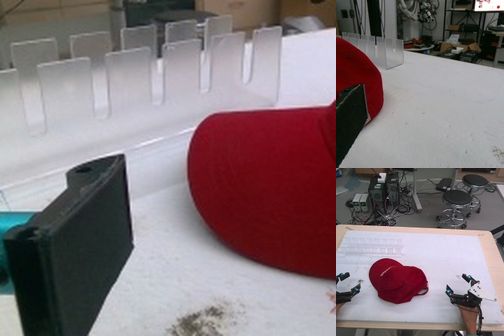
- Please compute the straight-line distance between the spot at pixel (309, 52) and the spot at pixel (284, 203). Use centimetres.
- 35.8 cm
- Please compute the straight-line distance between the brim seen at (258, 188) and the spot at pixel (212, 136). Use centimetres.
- 4.4 cm
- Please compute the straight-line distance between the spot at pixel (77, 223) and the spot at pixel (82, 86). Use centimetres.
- 18.3 cm
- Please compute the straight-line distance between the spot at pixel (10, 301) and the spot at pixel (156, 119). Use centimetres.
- 14.8 cm
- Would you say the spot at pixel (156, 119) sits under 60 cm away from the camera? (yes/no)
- yes
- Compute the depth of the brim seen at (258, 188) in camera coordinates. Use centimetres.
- 18.6 cm
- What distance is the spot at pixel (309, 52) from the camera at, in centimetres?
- 47.4 cm
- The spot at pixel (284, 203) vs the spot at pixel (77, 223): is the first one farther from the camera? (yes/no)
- yes
